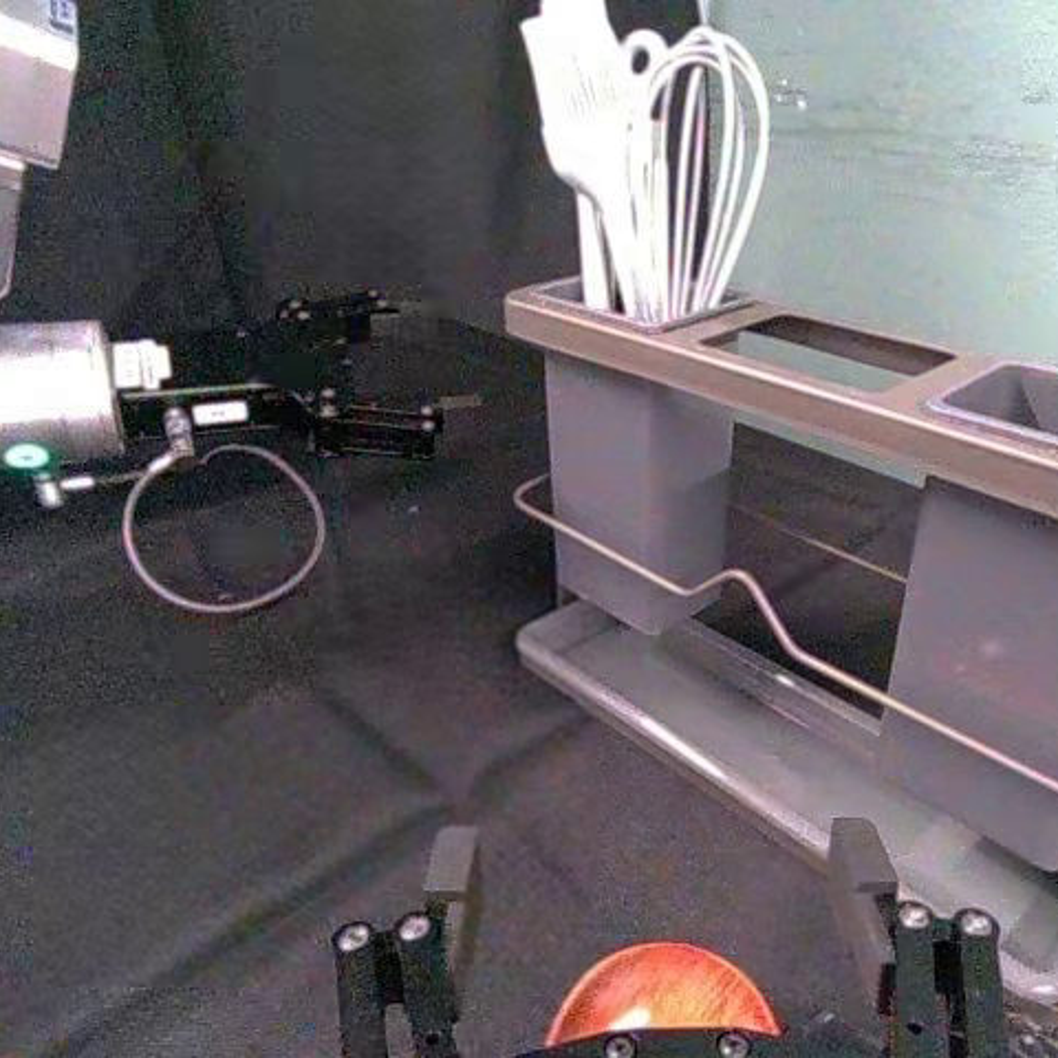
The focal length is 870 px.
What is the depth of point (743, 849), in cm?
30.3
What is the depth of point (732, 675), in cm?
37.0
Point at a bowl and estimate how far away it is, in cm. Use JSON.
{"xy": [664, 992], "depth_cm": 23.2}
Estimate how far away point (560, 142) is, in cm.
26.8
